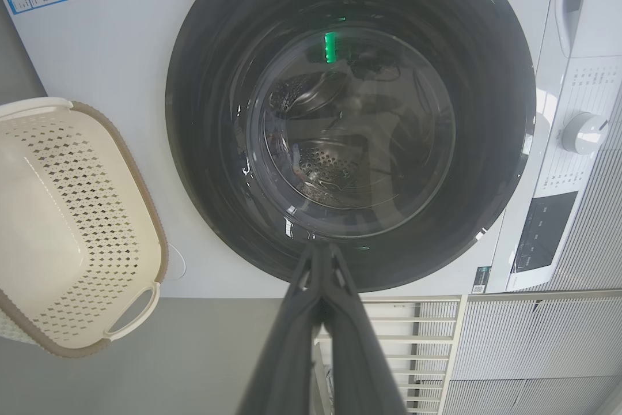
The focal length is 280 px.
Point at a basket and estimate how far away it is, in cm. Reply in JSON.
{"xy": [64, 248], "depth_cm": 42.3}
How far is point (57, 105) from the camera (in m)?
0.303
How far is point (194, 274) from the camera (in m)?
0.536
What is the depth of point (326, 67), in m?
0.363
